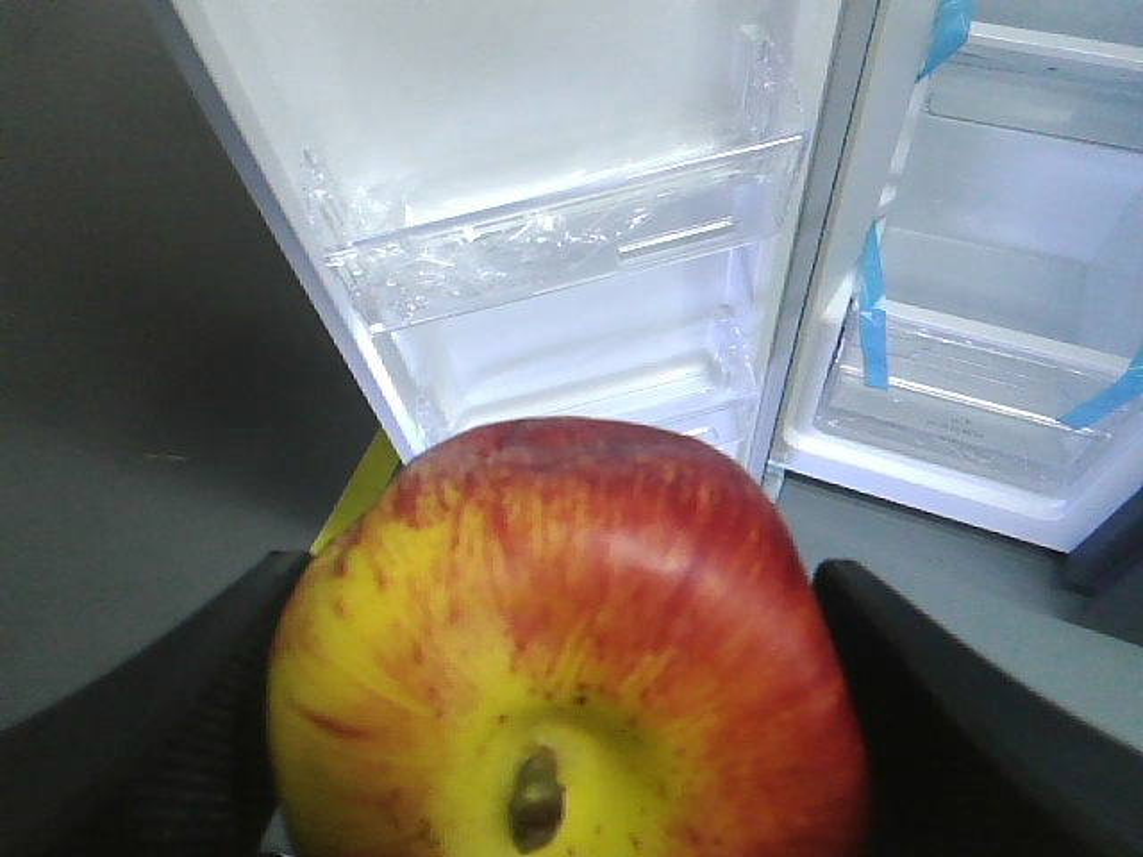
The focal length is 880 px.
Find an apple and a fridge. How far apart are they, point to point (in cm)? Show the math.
Apple: at (561, 652), depth ≈ 8.9 cm
Fridge: at (824, 240), depth ≈ 73.4 cm
Difference across the image ≈ 26.5 cm
Depth difference = 73.4 - 8.9 = 64.5 cm
Distance = sqrt(difference across the image^2 + depth difference^2) = sqrt(26.5^2 + 64.5^2) = 69.7 cm
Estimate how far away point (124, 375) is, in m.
1.423
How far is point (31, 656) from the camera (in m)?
1.191
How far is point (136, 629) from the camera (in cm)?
119.7
